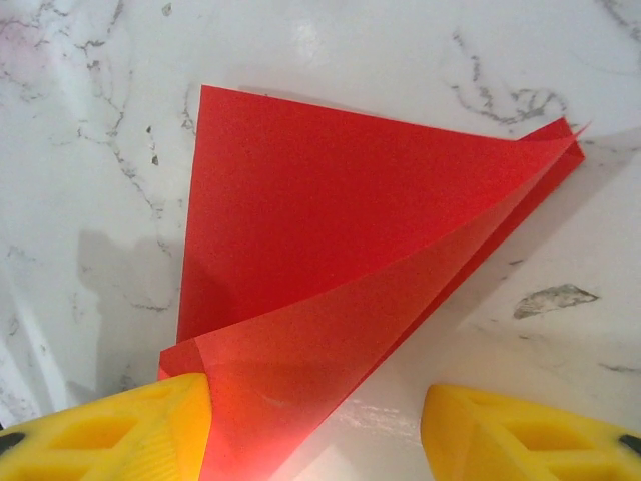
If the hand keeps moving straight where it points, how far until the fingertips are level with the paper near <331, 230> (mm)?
Around 17 mm to go.

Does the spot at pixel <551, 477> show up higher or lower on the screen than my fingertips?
The spot at pixel <551, 477> is lower in the image.

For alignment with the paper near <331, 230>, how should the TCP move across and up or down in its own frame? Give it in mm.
The gripper should go 2 mm right and 35 mm up.

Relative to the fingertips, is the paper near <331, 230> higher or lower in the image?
In the image, the paper near <331, 230> appears higher than the fingertips.

